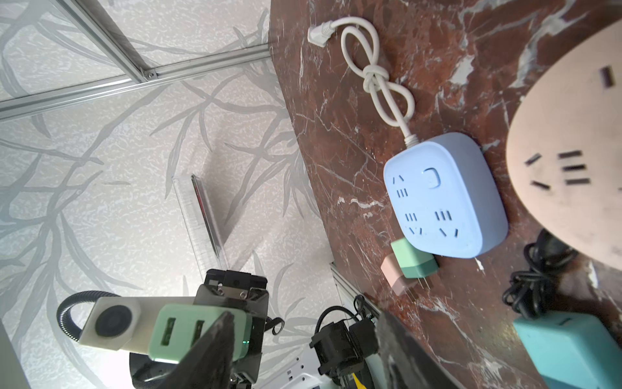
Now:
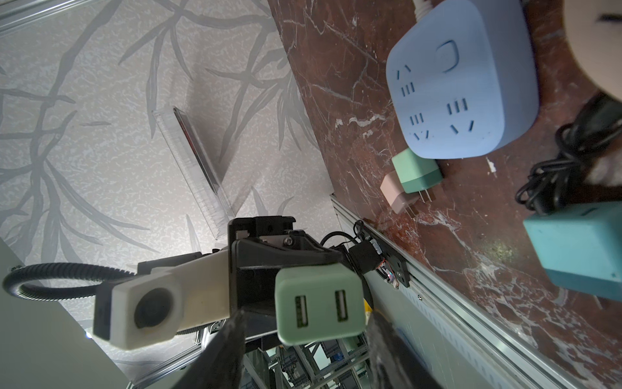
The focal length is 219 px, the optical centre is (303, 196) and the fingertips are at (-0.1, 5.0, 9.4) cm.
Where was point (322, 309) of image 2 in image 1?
out of view
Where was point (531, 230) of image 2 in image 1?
[521, 333]
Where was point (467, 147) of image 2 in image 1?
[455, 249]
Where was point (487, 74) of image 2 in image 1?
[463, 198]
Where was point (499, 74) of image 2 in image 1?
[472, 200]
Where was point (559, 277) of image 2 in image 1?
[556, 385]
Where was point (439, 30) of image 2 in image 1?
[423, 159]
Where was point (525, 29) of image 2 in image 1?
[487, 168]
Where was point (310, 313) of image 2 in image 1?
out of view
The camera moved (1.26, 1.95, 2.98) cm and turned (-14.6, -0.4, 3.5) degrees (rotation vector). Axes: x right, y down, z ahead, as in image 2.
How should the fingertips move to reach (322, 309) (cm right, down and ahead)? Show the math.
Same point in image 1: out of view, so can't triangulate
Estimated depth ≈ 9.7 cm
Right of the camera ≈ 0.9 cm
Down from the camera ≈ 4.7 cm
From the fingertips = (right, down, depth) - fingertips = (0.9, 4.7, 9.7) - (-0.1, 5.0, 9.4) = (1.0, -0.3, 0.3) cm
Would closing now pinch that exact spot? yes
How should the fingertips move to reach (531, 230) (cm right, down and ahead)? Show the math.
Same point in image 1: (521, 333)
Lens distortion: small, but non-square pixels can throw off triangulation
Estimated depth ≈ 14.4 cm
Right of the camera ≈ 15.1 cm
Down from the camera ≈ 2.1 cm
From the fingertips = (right, down, depth) - fingertips = (15.1, 2.1, 14.4) - (-0.1, 5.0, 9.4) = (15.2, -2.9, 5.0) cm
Would closing now pinch that exact spot? no
